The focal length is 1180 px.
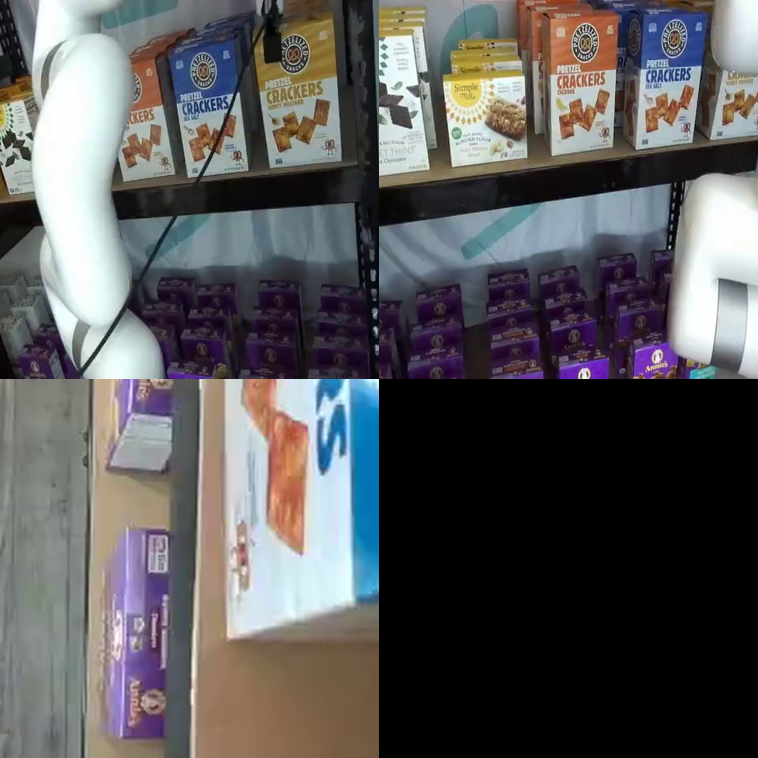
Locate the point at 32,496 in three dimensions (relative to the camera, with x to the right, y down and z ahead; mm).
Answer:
(-134, -62, 1047)

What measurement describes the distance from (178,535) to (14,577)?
0.670 metres

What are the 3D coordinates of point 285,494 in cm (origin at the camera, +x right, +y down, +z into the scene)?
(2.0, -1.6, 25.2)

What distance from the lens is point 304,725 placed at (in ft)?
1.077

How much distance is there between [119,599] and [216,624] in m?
0.481

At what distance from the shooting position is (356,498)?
199 millimetres

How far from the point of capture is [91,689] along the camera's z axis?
0.968 meters

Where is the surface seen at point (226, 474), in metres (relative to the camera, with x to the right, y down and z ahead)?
(0.010, -0.026, 0.328)

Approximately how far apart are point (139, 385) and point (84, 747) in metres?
0.323

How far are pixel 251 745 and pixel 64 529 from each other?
737 mm

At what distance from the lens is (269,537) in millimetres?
269

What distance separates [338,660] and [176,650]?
60 mm

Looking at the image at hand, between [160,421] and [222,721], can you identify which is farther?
[160,421]

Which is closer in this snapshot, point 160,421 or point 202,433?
point 202,433

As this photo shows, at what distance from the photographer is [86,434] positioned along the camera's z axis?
3.451 feet

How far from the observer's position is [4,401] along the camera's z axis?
3.460 feet

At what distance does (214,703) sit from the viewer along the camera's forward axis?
32.6cm

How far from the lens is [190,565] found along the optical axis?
0.360 meters

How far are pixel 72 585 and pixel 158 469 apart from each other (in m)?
0.138

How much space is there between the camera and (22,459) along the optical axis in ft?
3.447
